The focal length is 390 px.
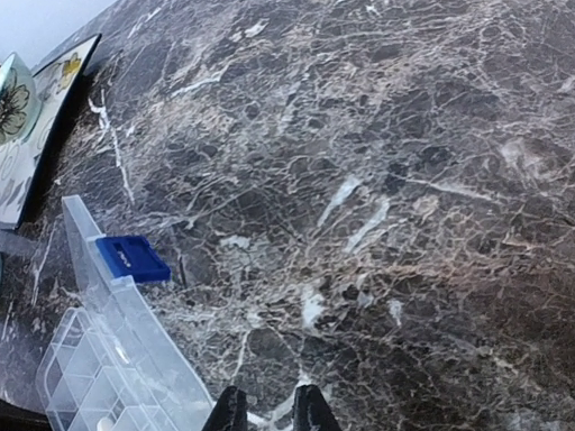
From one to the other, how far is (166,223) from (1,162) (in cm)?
36.6

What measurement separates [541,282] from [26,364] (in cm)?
31.7

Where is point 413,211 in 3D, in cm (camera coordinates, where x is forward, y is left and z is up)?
(12.7, -4.3, 0.1)

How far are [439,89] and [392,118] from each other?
0.022 m

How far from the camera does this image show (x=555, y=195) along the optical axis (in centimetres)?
10.2

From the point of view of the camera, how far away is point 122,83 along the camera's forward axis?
281 mm

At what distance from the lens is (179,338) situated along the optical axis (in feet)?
0.528

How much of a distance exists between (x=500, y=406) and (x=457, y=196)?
6.8 centimetres

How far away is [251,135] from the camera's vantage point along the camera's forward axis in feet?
0.590

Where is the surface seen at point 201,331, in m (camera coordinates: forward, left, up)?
(0.156, 0.036, -0.049)

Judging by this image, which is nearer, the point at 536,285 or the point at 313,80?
the point at 536,285

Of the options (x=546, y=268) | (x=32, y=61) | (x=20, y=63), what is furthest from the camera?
(x=32, y=61)

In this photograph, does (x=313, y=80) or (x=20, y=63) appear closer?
(x=313, y=80)

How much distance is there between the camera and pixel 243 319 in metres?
0.147

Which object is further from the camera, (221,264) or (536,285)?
(221,264)

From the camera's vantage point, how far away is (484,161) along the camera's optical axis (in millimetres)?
119

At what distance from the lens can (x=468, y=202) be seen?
0.385ft

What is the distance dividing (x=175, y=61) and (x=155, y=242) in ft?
0.442

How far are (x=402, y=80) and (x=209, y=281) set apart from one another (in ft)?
0.385

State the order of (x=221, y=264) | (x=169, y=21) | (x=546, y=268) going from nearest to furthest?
1. (x=546, y=268)
2. (x=221, y=264)
3. (x=169, y=21)

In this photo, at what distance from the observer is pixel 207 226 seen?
0.175 meters

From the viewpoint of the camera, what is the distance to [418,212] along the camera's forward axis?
4.95 inches

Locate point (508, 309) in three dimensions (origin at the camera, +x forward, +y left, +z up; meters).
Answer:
(0.100, -0.066, -0.028)
